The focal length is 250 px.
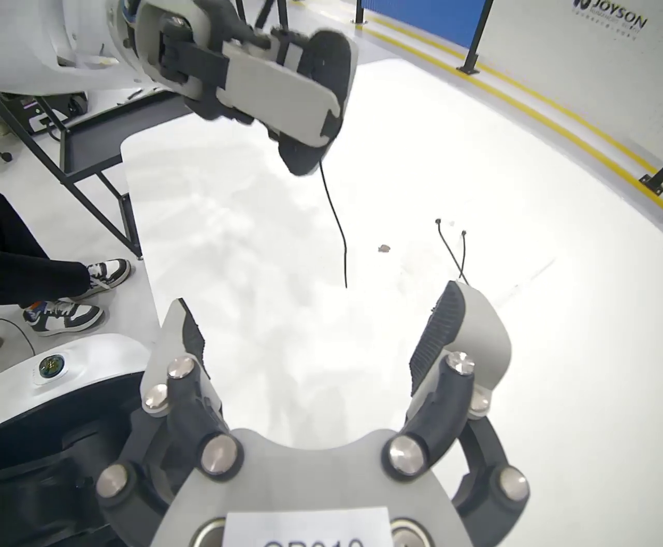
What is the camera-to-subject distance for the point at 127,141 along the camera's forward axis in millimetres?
393

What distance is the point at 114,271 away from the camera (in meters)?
0.827

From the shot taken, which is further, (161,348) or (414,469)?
(161,348)

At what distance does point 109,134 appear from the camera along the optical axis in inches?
28.82

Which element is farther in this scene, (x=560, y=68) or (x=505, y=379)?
(x=560, y=68)

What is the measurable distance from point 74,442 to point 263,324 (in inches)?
21.58

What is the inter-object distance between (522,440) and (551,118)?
5.939 feet

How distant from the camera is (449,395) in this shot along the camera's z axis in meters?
0.067

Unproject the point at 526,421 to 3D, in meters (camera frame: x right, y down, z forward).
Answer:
(0.164, 0.121, 0.192)

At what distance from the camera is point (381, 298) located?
24.9 cm

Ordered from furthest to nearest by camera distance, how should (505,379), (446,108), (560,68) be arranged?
(560,68)
(446,108)
(505,379)

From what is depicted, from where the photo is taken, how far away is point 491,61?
140.0cm

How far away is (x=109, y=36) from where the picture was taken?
165mm

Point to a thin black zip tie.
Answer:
(345, 253)

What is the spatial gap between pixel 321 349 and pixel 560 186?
15.45 inches

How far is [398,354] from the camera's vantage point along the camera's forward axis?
22.1 cm

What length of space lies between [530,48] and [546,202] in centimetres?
165.9

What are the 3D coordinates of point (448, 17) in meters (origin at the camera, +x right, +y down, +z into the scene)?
(0.791, -1.589, 1.428)
